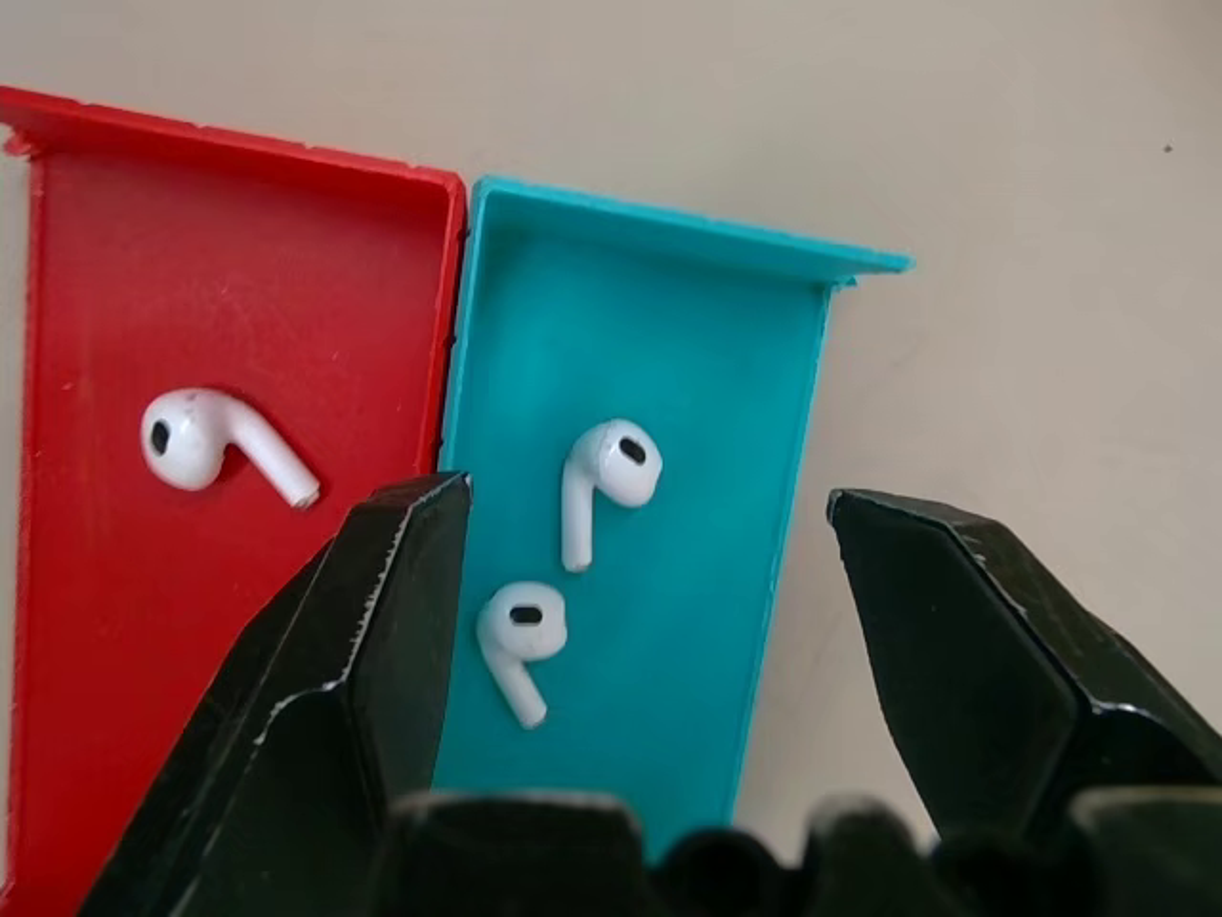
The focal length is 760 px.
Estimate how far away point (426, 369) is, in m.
0.142
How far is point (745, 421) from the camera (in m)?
0.152
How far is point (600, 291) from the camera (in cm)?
14.3
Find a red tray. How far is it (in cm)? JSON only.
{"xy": [281, 276], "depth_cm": 13.7}
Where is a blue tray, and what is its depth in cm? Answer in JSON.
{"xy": [604, 310], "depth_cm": 14.4}
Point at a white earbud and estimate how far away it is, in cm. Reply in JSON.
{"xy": [188, 425], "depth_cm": 13.2}
